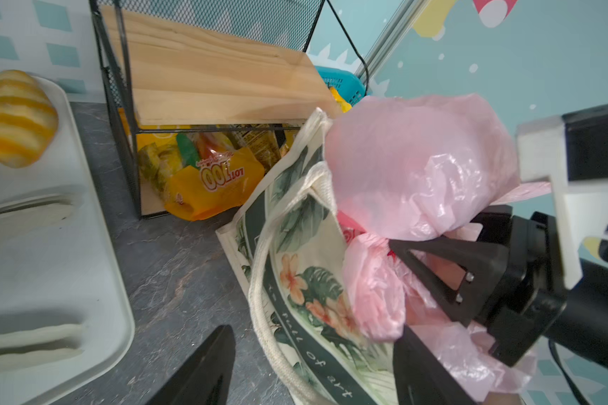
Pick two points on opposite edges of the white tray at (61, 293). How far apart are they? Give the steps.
Physical span: about 37.0 cm
Opposite edges: (52, 81), (52, 403)
Span in pixels = 403 - 81 = 322 px
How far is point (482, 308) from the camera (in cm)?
15.7
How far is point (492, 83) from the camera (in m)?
0.47
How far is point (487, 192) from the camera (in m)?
0.15
